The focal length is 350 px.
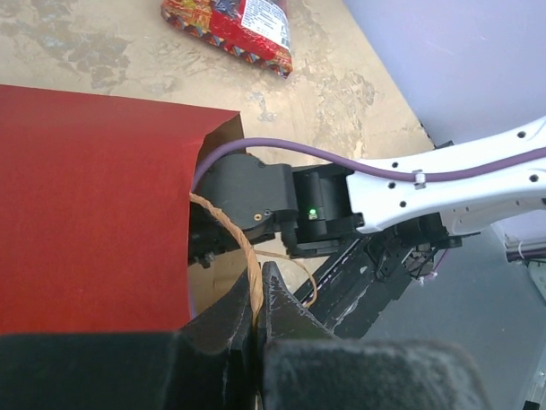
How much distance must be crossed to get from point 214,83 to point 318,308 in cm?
38.2

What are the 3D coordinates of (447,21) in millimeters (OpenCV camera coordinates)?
(342, -358, 671)

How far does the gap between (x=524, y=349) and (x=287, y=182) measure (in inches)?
32.03

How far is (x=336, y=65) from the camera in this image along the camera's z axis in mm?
689

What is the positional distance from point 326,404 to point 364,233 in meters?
0.291

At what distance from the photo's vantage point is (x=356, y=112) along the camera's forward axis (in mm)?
685

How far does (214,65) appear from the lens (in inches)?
21.77

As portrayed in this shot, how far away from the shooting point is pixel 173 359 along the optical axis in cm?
3.4

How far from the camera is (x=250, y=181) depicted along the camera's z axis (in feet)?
0.818

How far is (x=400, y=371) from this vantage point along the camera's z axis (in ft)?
0.100

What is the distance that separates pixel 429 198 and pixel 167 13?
17.44 inches

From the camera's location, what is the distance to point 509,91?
2.164 feet

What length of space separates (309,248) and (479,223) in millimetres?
284

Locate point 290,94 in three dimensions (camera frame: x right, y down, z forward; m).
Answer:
(0.032, -0.193, 0.613)

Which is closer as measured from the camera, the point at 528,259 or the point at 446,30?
the point at 446,30

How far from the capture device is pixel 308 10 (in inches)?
27.19

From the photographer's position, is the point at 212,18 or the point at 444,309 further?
the point at 444,309

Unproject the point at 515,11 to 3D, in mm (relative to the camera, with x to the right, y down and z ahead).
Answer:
(420, -335, 590)

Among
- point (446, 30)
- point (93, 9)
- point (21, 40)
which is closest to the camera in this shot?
point (21, 40)

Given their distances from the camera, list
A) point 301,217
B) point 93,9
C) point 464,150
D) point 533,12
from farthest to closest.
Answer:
point 533,12 > point 93,9 > point 301,217 > point 464,150

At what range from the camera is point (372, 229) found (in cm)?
30.0

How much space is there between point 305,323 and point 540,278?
3.154ft

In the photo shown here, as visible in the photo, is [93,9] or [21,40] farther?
[93,9]
